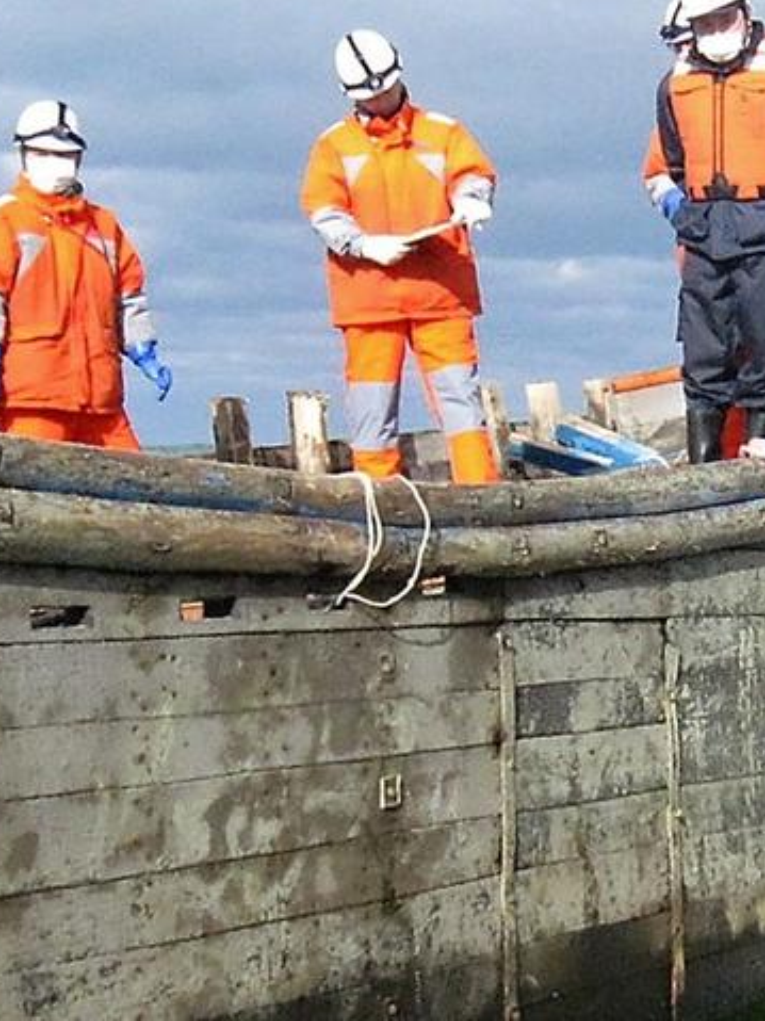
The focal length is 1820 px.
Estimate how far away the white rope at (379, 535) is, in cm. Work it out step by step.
Edge pixels: (399, 475), (376, 610)
Actual span ~ 36.2 cm
Span in pixels = sqrt((399 - 376)**2 + (610 - 475)**2) = 137 px
Depth = focal length * actual span / span in pixels = 1820 * 36.2 / 137 = 480.9 cm
